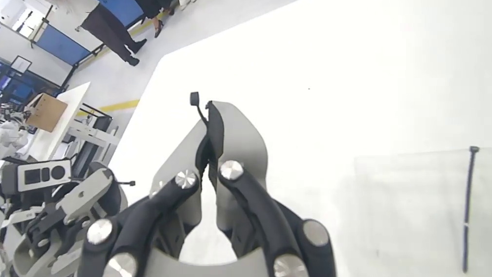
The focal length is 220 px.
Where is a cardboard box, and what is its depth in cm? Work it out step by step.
Location: (46, 108)
Endpoints: (35, 127), (51, 96)
Apparent size = sqrt((51 - 35)^2 + (127 - 96)^2) = 35 px
True size ≈ 22.9 cm
Depth = focal length * true size / apparent size = 220 * 22.9 / 35 = 143.9 cm
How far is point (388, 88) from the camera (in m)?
0.27
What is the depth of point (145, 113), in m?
0.65
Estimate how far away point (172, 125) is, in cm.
53.4
